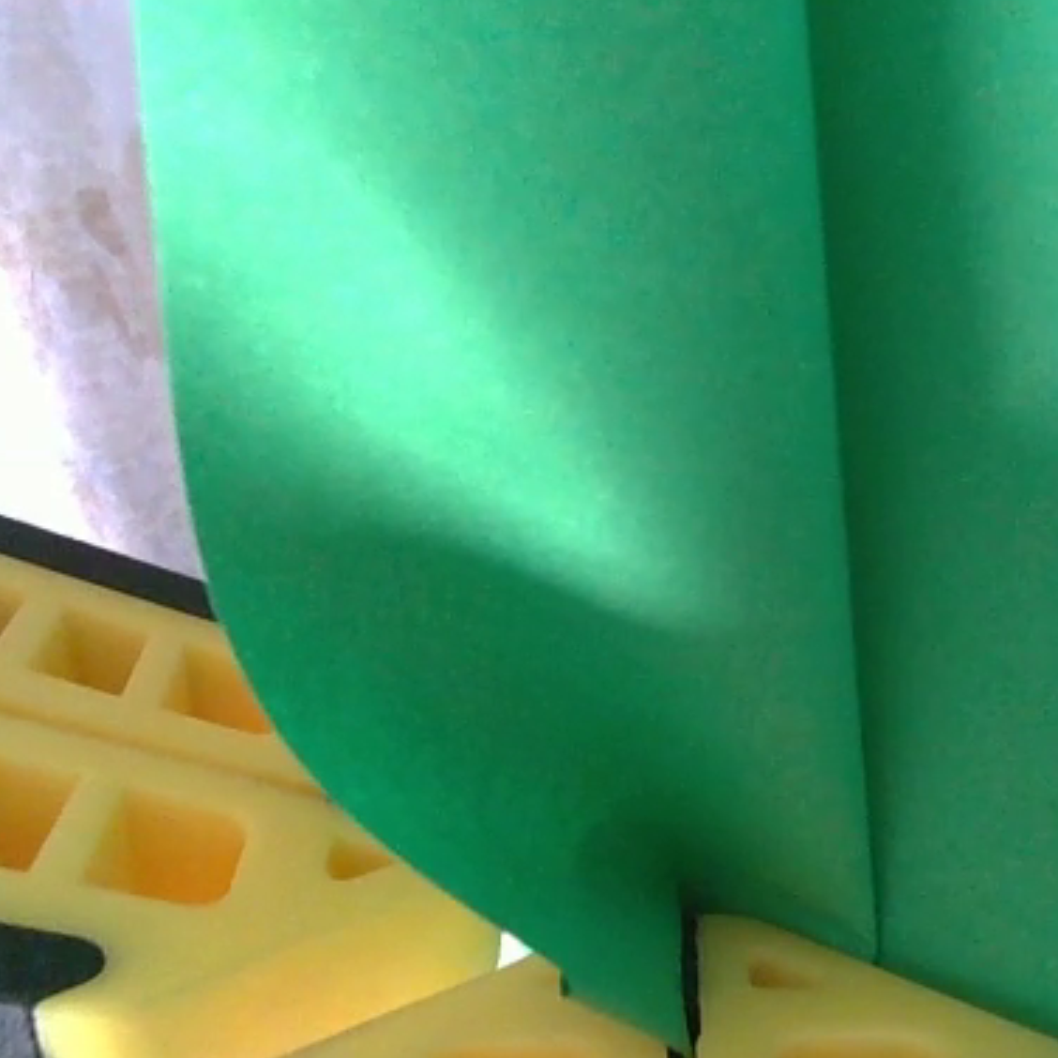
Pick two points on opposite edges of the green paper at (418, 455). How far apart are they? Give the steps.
Real size ≈ 3.7 cm
Opposite edges: (189, 473), (835, 423)
Size in the image = √((835 − 189)² + (473 − 423)²) = 648 px
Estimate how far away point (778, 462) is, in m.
0.064
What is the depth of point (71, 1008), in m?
0.068
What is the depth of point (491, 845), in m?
0.072
